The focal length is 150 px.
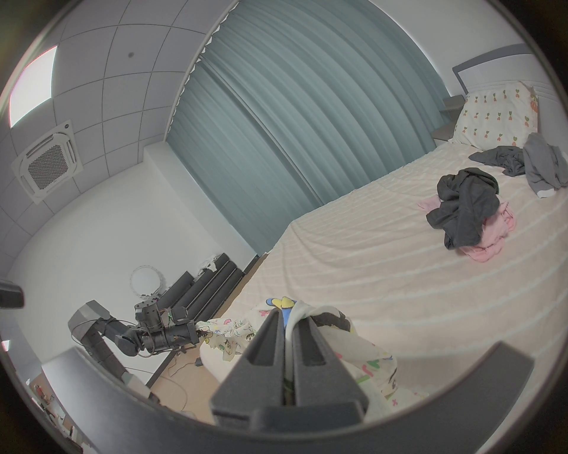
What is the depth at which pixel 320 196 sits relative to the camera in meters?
1.680

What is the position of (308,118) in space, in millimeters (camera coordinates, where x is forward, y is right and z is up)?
(1258, 234, 1037)

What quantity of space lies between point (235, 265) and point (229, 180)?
54.84 inches

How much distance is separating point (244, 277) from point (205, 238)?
0.946 metres

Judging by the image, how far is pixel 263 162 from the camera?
1.720 m

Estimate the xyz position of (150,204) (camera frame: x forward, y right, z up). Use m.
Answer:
(2.059, -2.243, 0.389)

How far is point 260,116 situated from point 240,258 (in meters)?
2.182

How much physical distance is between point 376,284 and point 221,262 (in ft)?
7.846

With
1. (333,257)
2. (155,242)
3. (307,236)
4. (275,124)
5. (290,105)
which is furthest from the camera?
(155,242)

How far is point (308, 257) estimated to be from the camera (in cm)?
83.5

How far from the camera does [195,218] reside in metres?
2.310

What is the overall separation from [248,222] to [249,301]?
5.641ft

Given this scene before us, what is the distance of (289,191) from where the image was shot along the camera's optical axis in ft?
5.917

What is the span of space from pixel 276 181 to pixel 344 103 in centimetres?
109.8

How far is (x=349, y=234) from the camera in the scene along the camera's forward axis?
0.760m

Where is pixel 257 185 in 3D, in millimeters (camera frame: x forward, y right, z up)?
(1959, -349, 548)

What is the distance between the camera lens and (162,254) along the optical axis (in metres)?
2.001

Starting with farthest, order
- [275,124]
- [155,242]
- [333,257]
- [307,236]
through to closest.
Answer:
[155,242], [275,124], [307,236], [333,257]

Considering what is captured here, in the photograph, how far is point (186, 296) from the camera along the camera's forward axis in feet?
5.969

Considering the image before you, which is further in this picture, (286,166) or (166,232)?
(166,232)

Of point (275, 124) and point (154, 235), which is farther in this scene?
point (154, 235)

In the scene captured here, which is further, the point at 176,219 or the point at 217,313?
the point at 176,219

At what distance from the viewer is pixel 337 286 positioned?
1.737ft
